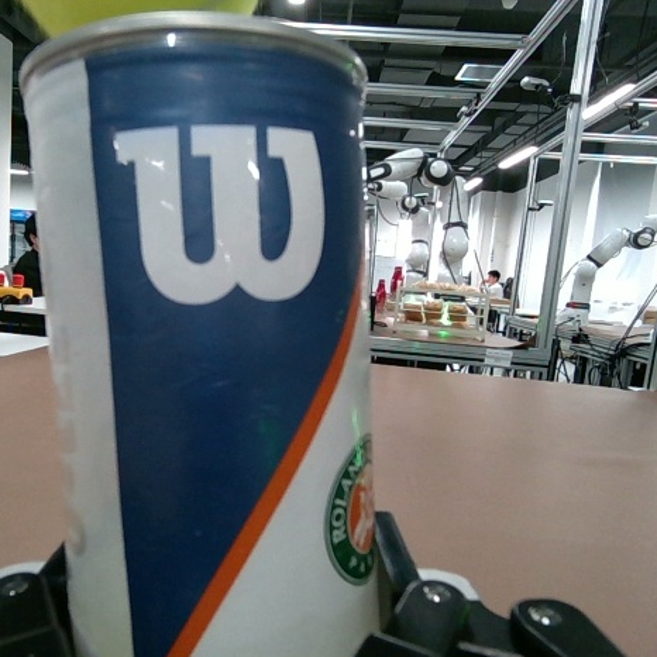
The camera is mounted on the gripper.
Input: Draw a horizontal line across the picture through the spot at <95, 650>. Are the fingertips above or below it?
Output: Above.
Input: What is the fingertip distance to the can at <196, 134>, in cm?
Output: 12.5 centimetres.
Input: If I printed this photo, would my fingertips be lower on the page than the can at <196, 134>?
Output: Yes.
